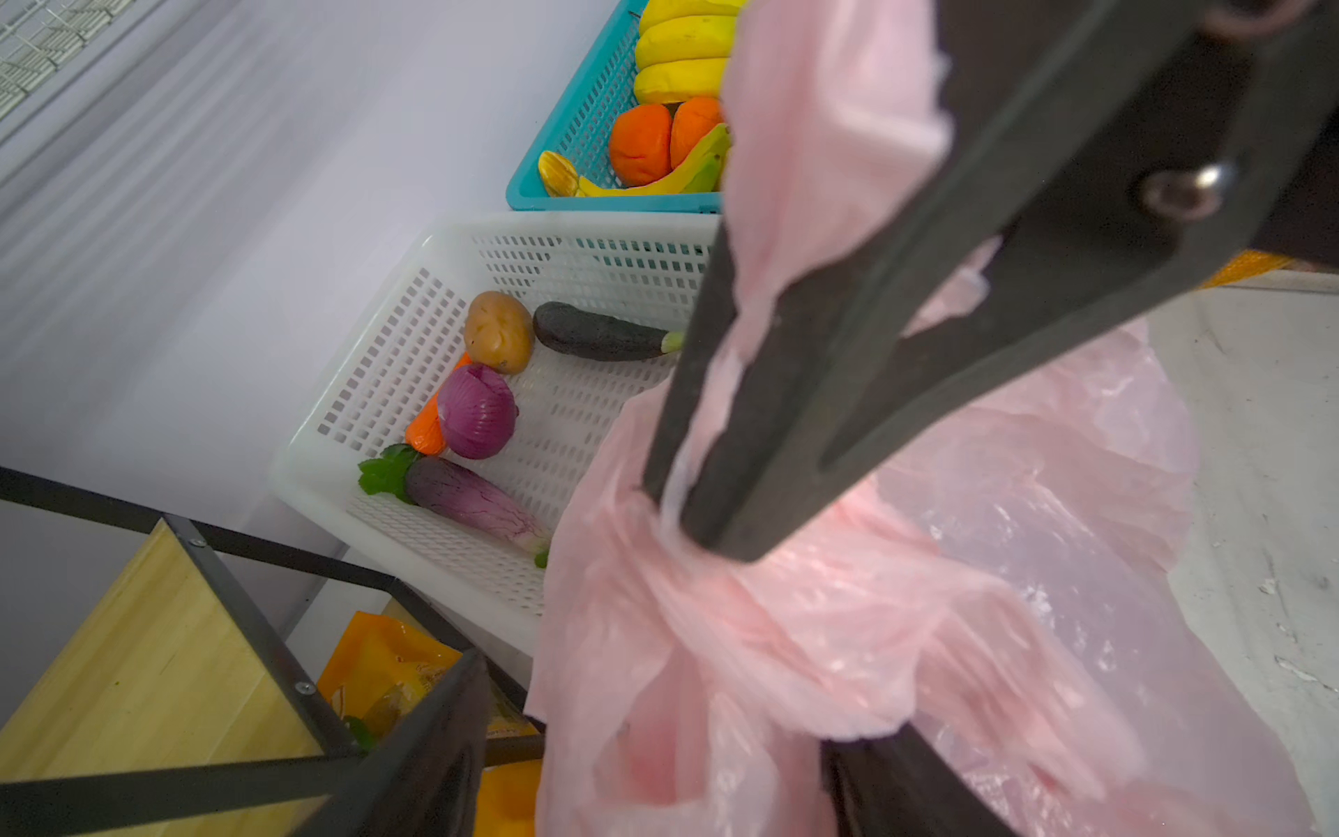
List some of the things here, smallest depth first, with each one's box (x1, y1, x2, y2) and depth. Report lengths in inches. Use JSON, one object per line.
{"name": "wooden shelf", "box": [0, 522, 321, 837], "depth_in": 8.1}
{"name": "yellow snack bag", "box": [317, 612, 538, 741], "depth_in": 11.0}
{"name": "white plastic basket", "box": [271, 212, 718, 654], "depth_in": 14.2}
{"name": "purple onion", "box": [438, 363, 519, 460], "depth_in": 14.7}
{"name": "brown potato", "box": [464, 291, 534, 375], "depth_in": 16.0}
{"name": "orange carrot", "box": [406, 353, 473, 456], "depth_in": 16.3}
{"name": "yellow banana", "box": [635, 15, 736, 70], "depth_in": 17.2}
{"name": "yellow banana", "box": [634, 59, 728, 104], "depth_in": 17.9}
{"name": "orange fruit", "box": [610, 104, 672, 187], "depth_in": 18.1}
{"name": "blue plastic basket", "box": [507, 0, 720, 213], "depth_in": 18.4}

